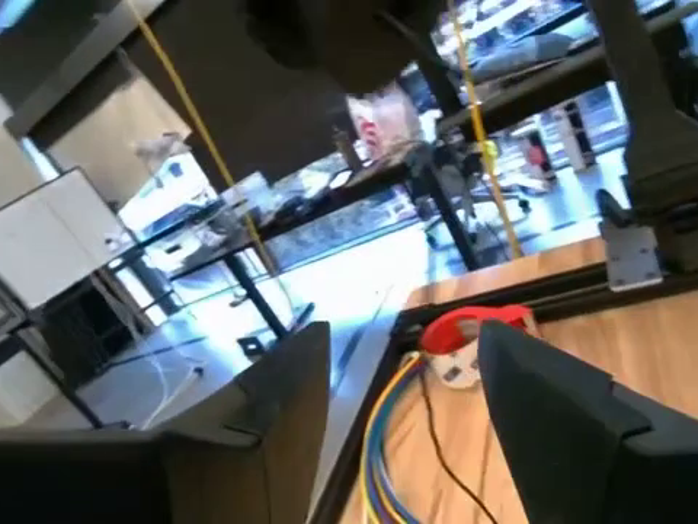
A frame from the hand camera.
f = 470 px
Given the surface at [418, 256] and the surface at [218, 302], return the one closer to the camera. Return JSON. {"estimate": "surface at [418, 256]"}
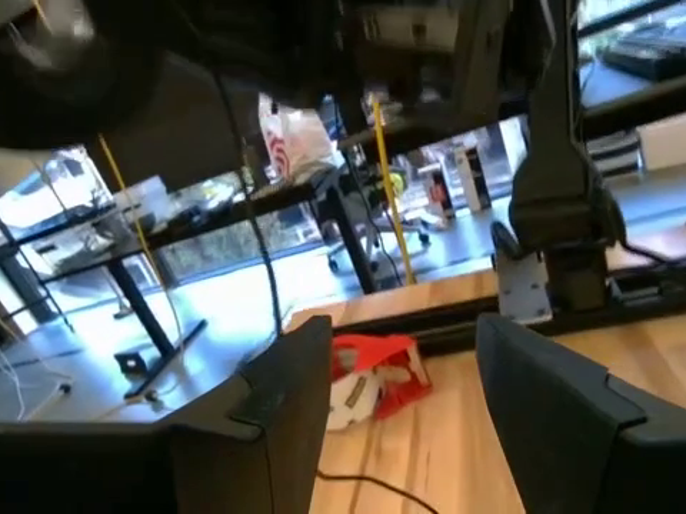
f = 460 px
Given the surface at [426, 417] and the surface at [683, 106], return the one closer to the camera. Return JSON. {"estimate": "surface at [426, 417]"}
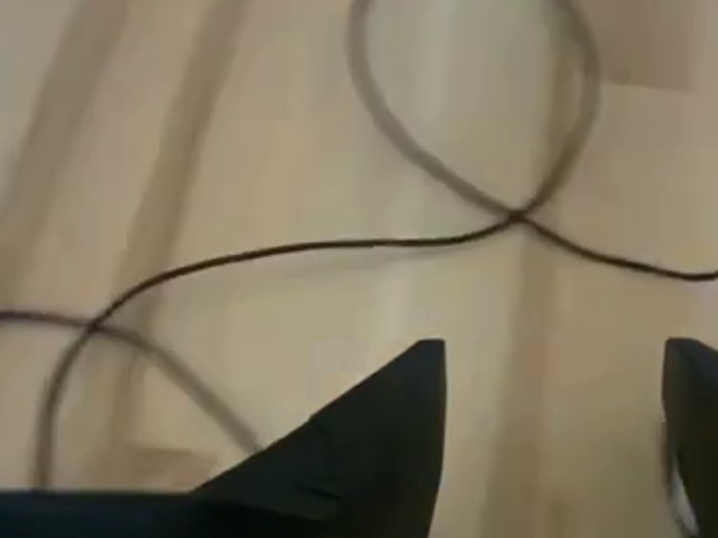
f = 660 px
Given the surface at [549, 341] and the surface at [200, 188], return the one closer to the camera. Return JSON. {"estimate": "surface at [549, 341]"}
